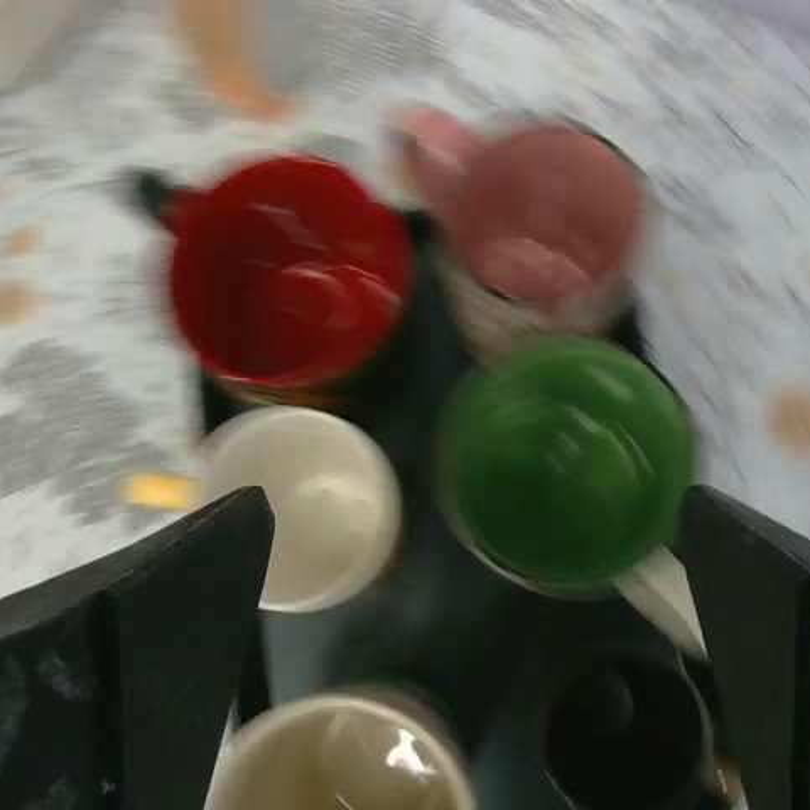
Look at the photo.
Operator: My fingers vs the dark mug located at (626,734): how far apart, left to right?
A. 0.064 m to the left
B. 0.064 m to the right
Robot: B
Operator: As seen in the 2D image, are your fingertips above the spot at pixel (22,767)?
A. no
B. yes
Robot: B
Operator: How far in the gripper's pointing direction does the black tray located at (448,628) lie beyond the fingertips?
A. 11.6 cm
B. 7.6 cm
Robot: B
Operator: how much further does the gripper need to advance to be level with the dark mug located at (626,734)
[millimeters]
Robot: 12 mm
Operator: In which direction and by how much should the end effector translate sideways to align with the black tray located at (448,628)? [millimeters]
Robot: 15 mm to the left
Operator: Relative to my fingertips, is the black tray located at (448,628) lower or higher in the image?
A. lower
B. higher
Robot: A
